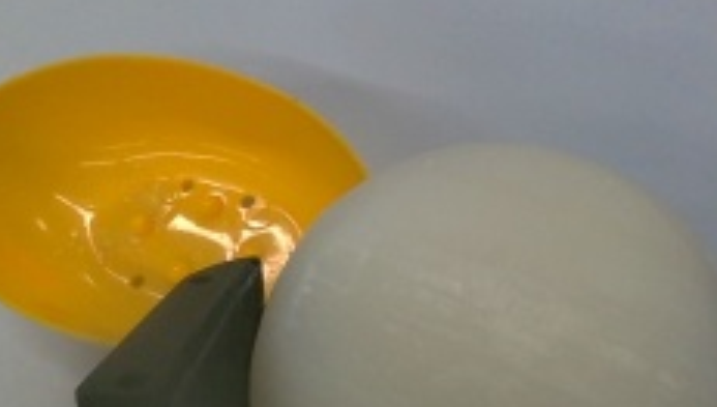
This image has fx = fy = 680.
- Depth estimate for the spot at [383, 299], please. Measure in m. Just the number.
= 0.080
- what is distance between the orange bowl seen at [125, 203] and the cream ball seen at [498, 399]
Measure in m. Just the number.
= 0.163
- Depth to the orange bowl seen at [125, 203], please. Measure in m. Just the number.
= 0.212
- Please tell me the depth of the spot at [631, 209] as seen from the camera. Measure in m. Just the number.
= 0.084
- Is it more than 0.099 metres from the camera to the cream ball seen at [498, 399]?
= no
